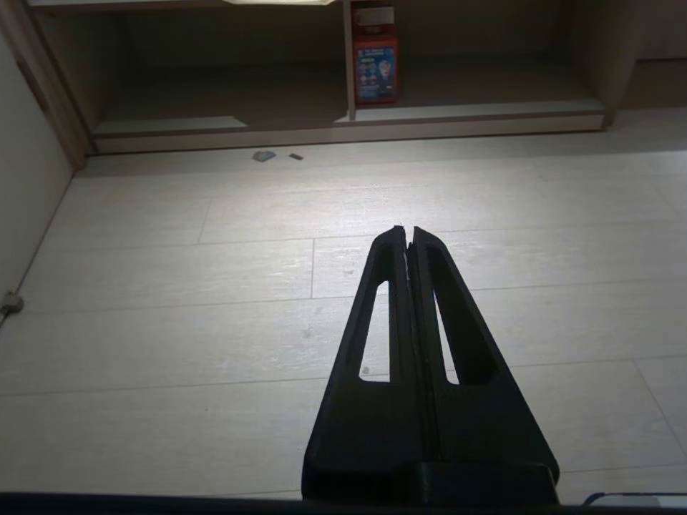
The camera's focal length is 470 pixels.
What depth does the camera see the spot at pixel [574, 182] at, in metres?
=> 1.257
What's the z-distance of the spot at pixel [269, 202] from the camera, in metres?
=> 1.259
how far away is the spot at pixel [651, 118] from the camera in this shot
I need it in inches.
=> 58.4
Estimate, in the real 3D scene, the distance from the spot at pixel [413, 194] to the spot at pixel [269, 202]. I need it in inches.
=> 15.2
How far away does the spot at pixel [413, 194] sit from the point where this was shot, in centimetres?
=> 125.5
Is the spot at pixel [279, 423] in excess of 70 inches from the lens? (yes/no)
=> no
